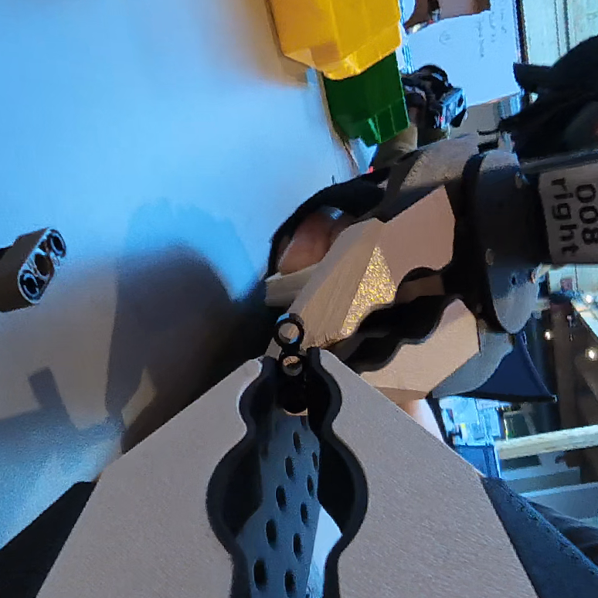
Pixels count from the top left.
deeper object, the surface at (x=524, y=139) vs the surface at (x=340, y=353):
the surface at (x=524, y=139)
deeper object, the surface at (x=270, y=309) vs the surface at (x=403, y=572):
the surface at (x=270, y=309)
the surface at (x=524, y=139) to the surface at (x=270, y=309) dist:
54.8 centimeters
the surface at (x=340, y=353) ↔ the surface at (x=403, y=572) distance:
11.9 centimeters
